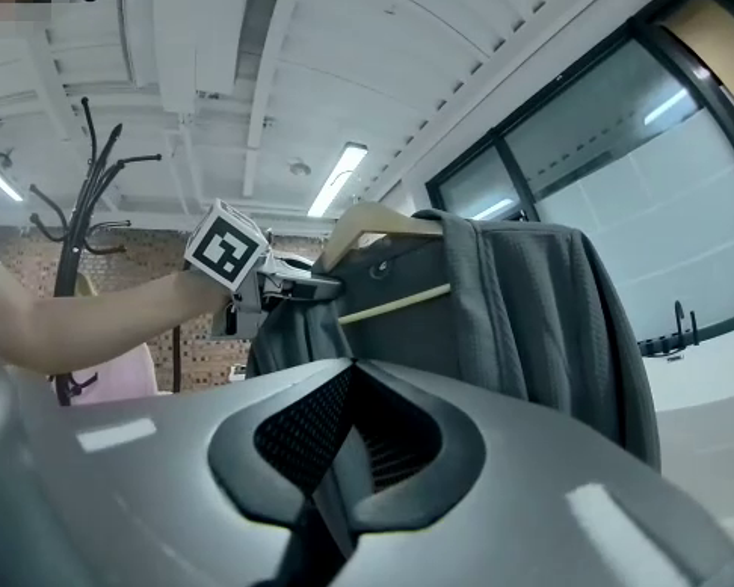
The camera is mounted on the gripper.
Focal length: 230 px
Range to the spot at pixel column 219, row 193? (in m)
=> Looks like 2.24m.
So how far is the spot at pixel column 251, row 177 from the spot at pixel column 308, row 228? (in m)
=> It's about 1.16m.
When you look at this picture and think about how far things are from the camera, which would you say is nearer, the spot at pixel column 243, row 319 or the spot at pixel column 233, row 110?
=> The spot at pixel column 243, row 319 is nearer.
Tell me the distance from the camera to the spot at pixel column 308, row 228. (in m)
=> Depth: 3.03m.
Give me the depth of the spot at pixel column 539, row 80. (in m)
=> I'd say 1.06m.
Are the camera and the spot at pixel column 461, row 107 more than 0.7m apart?
=> yep
